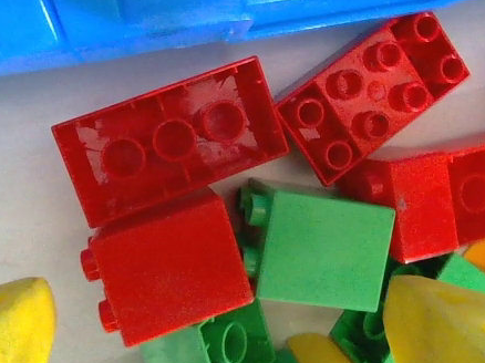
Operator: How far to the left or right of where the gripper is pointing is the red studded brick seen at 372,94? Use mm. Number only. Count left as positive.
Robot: -50
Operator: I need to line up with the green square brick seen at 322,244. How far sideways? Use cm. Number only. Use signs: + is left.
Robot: -3.1
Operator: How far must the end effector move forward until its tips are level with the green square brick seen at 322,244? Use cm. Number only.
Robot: 3.2
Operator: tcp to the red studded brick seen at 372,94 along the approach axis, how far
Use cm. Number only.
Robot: 6.4
